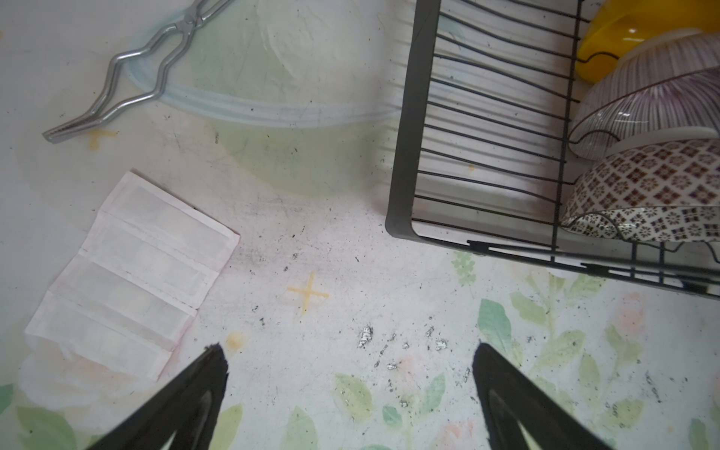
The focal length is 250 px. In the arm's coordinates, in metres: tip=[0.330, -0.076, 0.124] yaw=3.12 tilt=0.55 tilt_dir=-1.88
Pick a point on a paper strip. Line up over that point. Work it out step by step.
Paper strip: pixel (132, 272)
Spot straight below the gripper: (326, 293)
Gap right in the picture ~ -0.136 m
Gap up in the picture ~ 0.020 m
Picture right, in the arm's axes = (cos(yaw), sin(yaw)) = (cos(3.12), sin(3.12)) = (-1.000, 0.022)
Picture up, in the arm's axes = (-sin(yaw), cos(yaw)) = (-0.022, -1.000)
Move = gap right * picture right + gap up * picture up = -0.136 * (-1.000, 0.022) + 0.020 * (-0.022, -1.000) = (0.136, -0.023) m
Target = tip + move = (0.330, -0.076) + (0.136, -0.023) = (0.466, -0.099) m
Distance to move = sqrt(0.136**2 + (-0.023)**2) = 0.138 m
Lined up before the move (within 0.02 m)? 0.138 >= 0.02, so no
